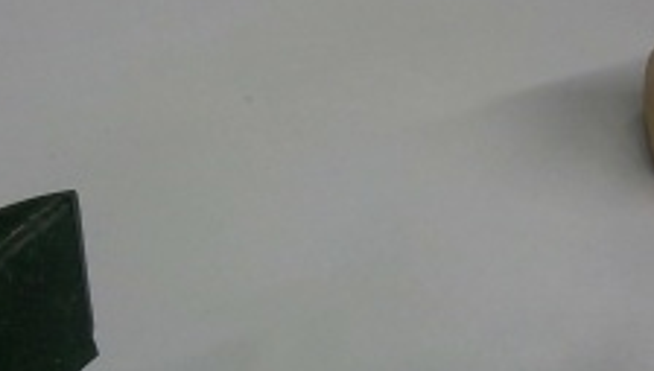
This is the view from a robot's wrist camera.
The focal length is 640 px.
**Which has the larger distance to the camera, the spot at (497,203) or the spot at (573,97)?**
the spot at (573,97)

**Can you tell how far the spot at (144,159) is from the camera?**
24.2 cm

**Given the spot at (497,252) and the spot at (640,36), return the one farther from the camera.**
the spot at (640,36)

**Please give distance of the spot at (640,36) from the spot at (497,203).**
13.5 cm

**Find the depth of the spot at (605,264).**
19.1 cm

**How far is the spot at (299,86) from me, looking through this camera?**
27.2 cm

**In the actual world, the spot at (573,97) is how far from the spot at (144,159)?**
17.2 cm

